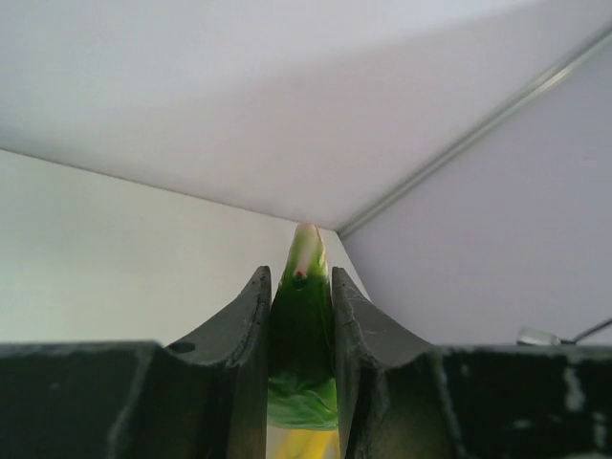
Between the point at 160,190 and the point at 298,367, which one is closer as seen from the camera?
the point at 298,367

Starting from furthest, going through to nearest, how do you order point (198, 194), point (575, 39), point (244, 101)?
point (575, 39)
point (198, 194)
point (244, 101)

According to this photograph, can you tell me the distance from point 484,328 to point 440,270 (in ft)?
0.53

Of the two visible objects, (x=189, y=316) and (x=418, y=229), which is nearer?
(x=189, y=316)

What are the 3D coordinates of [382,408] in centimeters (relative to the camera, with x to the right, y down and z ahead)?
(1.1, 2.6, 5.5)

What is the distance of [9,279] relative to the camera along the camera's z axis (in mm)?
361

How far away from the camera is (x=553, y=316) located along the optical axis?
29.97 inches

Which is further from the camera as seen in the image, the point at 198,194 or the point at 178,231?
the point at 198,194

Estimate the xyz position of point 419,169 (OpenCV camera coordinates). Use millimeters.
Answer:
(280, -153, 943)

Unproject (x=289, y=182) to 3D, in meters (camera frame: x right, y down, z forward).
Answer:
(-0.040, -0.098, 0.759)

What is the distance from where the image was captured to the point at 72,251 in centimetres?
42.6

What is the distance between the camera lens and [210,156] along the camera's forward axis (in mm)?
603

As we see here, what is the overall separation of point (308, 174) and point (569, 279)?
0.57 meters

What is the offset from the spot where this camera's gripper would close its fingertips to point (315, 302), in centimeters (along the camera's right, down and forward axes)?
(0.4, 0.5, -2.9)

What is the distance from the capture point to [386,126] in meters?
0.73

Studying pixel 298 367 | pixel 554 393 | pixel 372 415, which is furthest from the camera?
pixel 298 367

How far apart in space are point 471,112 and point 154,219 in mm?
690

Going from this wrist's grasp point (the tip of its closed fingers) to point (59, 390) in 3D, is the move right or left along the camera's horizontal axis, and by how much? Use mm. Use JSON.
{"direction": "left", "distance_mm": 19}

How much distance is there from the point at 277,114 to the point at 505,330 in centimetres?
66.4

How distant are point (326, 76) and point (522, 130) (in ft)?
1.76

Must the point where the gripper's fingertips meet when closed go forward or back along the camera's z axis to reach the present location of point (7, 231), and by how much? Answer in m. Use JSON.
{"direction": "forward", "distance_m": 0.237}

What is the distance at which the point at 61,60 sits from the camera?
392 mm

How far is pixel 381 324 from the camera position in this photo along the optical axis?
0.290 ft

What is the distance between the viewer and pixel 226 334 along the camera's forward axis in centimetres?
8.2

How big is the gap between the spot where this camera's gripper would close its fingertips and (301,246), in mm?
25

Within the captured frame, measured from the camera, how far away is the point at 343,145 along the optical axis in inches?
28.61

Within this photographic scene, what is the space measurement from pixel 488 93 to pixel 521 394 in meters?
0.88
